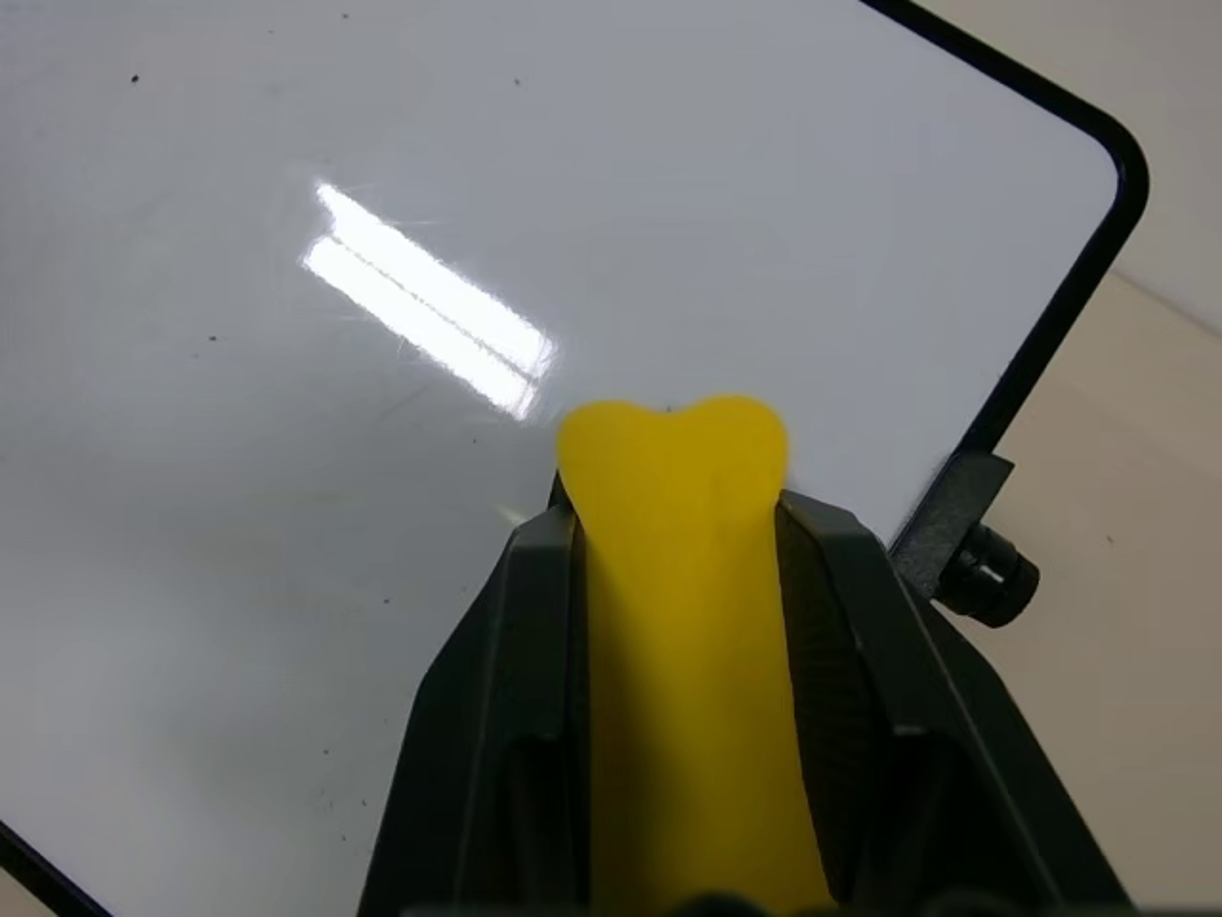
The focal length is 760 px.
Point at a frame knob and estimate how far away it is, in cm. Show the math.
Pixel: (990, 568)
Edges: (954, 558), (1024, 607)
Apparent size = √((1024 − 954)² + (607 − 558)²) = 85 px
True size ≈ 1.3 cm
Distance = focal length × true size ÷ apparent size = 760 × 1.3 ÷ 85 = 11.6 cm
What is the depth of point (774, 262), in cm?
11.6
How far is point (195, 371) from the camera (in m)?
0.12
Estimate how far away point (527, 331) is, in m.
0.12
